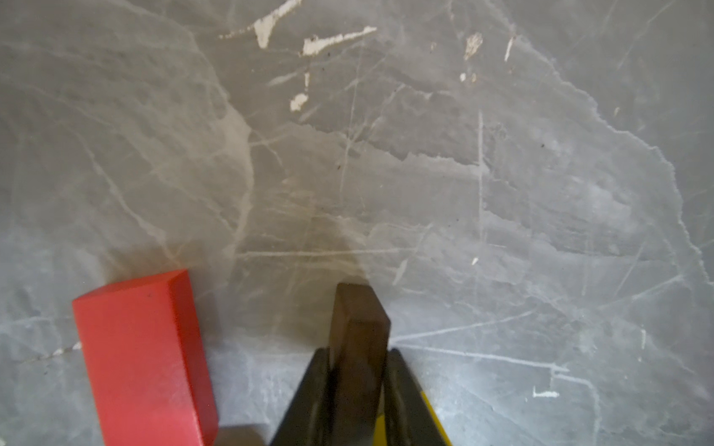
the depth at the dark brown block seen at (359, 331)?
8.5 cm.

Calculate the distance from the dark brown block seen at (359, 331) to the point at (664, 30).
Looks like 18.4 cm.

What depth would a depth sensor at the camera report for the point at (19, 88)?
Depth: 9.0 cm.

